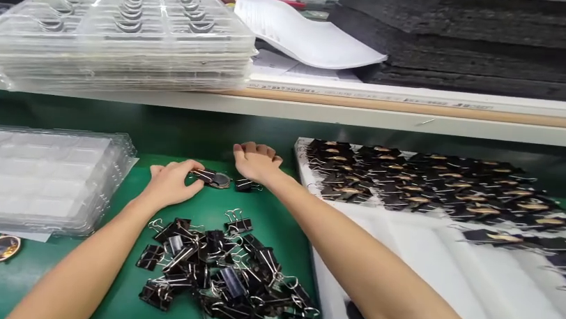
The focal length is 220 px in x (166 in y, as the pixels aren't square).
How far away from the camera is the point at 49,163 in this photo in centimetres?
26.7

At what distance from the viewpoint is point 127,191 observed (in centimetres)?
33.8

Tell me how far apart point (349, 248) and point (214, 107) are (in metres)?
0.27

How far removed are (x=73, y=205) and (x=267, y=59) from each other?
16.22 inches

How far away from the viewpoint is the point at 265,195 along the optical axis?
0.45 metres

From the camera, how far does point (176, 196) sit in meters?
0.33

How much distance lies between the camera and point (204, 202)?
379mm

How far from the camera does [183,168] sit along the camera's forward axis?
1.154 ft

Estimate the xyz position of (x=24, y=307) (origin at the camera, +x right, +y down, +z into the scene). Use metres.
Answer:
(-0.244, 0.198, 0.133)

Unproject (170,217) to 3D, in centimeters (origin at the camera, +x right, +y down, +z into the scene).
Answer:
(-18.0, 13.0, 32.8)

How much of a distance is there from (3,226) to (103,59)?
1.127ft

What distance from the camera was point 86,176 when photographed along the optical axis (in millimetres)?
277

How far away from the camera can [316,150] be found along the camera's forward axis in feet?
1.72

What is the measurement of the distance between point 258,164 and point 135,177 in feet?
0.80

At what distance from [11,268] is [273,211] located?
429 millimetres

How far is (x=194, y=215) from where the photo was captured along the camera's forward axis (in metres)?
0.35

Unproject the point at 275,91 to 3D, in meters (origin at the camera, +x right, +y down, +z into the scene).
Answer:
(-0.010, -0.106, 0.283)
